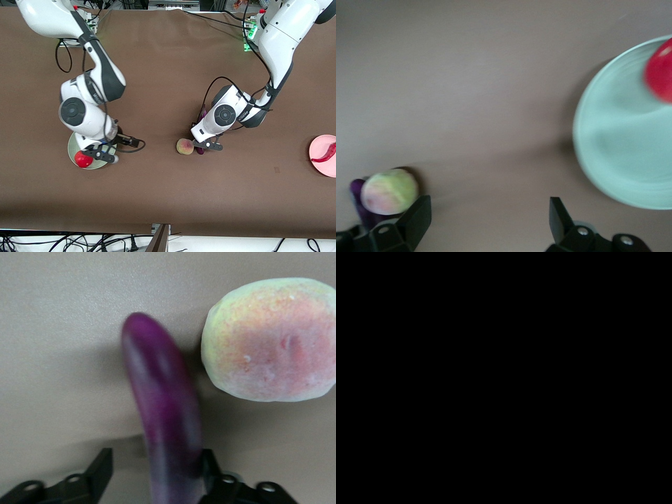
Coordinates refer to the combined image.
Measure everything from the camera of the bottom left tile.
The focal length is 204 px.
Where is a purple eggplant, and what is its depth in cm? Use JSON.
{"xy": [163, 426], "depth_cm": 12.0}
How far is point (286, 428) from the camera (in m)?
0.172
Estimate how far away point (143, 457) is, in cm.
16.6
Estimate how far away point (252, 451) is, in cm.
17.4
